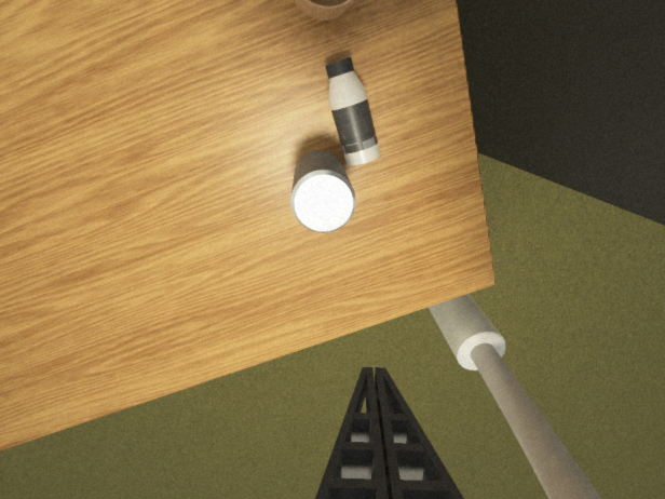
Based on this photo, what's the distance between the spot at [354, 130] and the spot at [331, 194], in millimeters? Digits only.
99
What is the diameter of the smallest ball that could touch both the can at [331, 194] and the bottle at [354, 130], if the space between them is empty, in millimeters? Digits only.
5
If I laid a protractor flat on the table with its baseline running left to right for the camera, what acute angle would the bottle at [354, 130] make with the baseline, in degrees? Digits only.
73
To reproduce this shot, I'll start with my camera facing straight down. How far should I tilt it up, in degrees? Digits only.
26
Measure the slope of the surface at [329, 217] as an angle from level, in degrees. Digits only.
0
